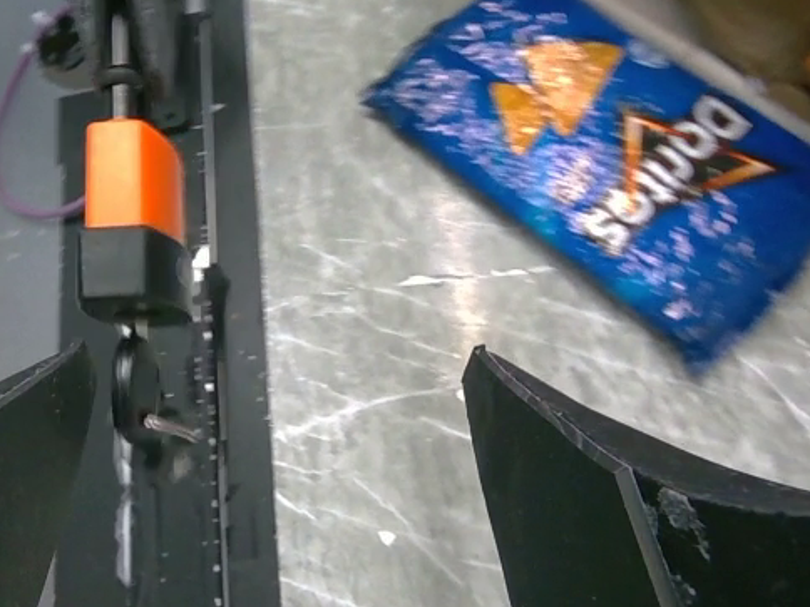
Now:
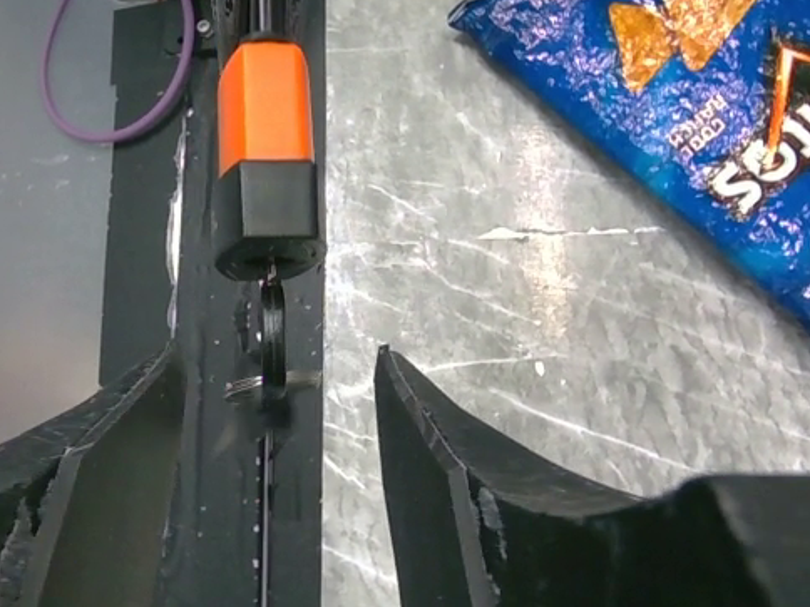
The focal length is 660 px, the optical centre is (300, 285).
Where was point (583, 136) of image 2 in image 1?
[481, 193]
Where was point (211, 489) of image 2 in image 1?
[171, 535]
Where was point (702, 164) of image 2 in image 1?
[577, 212]
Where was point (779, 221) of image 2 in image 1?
[641, 255]
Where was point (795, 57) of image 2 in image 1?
[641, 124]
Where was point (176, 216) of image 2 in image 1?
hidden
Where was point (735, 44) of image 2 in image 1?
[594, 114]
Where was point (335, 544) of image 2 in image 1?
[292, 575]
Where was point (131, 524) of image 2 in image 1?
on the gripper
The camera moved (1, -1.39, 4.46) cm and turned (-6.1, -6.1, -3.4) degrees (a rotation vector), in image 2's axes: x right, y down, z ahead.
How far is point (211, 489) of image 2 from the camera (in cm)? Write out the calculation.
In image 1: (171, 535)
Lens distortion: small
With the camera's turn undone = (171, 535) rotated by (6.1, 6.1, 3.4) degrees = (234, 449)
Shift in y = 449 - 489 = -40 px
Pixels from centre = 449 - 285 = 164 px
Depth = (focal length * move down - pixels from centre * move ahead) / shift = (660 * (-1.39) - 164 * 4.46) / (-40) = (-917.4 - 731.44) / (-40) = -1648.84 / (-40) = 41.2 cm
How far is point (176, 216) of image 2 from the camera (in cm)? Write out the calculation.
In image 1: hidden, so can't triangulate
Depth by eye: about 46.5 cm
